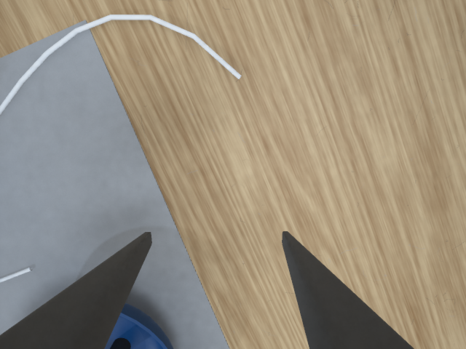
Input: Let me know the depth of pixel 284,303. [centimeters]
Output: approximately 27.0 cm
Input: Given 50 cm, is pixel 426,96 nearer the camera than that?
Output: yes
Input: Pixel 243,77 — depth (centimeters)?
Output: approximately 22.7 cm
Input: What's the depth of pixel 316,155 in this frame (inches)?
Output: approximately 9.4 in
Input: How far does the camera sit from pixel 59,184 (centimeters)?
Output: approximately 25.2 cm
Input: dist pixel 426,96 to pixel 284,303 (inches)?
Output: approximately 8.7 in
